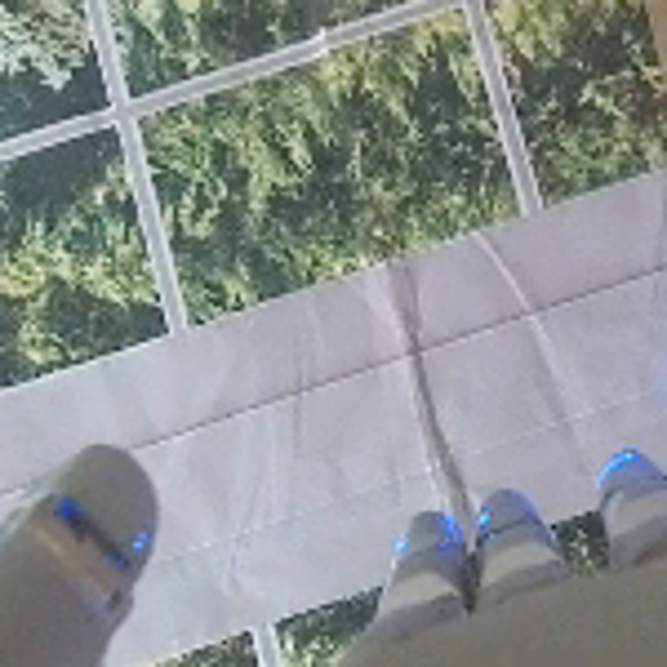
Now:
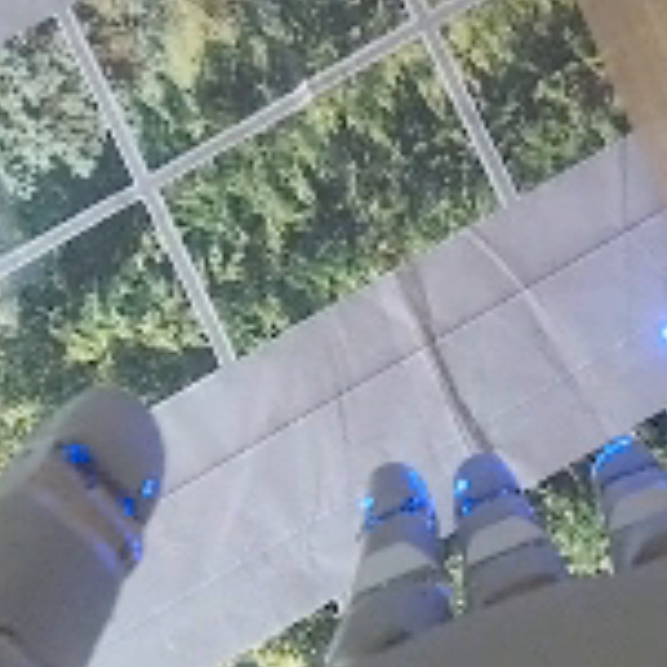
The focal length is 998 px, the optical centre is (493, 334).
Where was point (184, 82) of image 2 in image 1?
[188, 5]
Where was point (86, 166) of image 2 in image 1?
[60, 77]
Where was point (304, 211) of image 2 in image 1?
[297, 175]
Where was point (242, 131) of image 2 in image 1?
[243, 72]
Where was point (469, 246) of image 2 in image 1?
[476, 252]
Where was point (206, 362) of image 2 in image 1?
[153, 324]
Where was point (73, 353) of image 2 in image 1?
[2, 284]
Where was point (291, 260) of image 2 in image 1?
[271, 227]
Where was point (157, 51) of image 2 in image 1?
out of view
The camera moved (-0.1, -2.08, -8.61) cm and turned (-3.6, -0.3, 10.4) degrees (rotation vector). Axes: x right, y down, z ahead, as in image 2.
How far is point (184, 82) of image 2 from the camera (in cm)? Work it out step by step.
In image 1: (188, 5)
Lens distortion: small, but non-square pixels can throw off triangulation
Depth: about 61.2 cm
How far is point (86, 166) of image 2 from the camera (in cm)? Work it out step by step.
In image 1: (60, 77)
Lens distortion: small, but non-square pixels can throw off triangulation
Depth: about 61.3 cm
